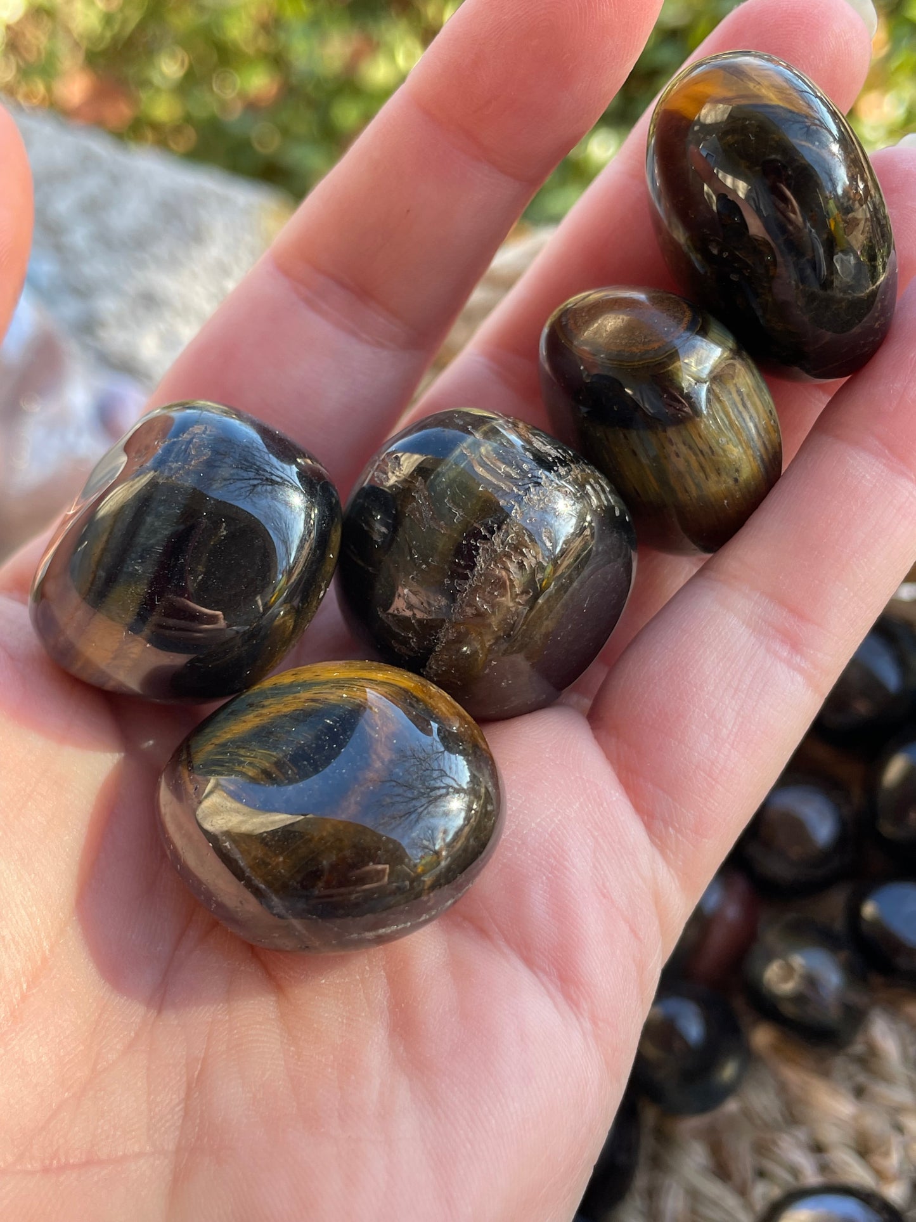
Question: How much jaw opening does the blue and gold tiger's eye stone at (330, 806) require? Use m. Leave out the unit.
Answer: 0.024

Question: I want to know how far the blue and gold tiger's eye stone at (330, 806) is from the camera. Use m. Leave out the unit.
Answer: 0.141

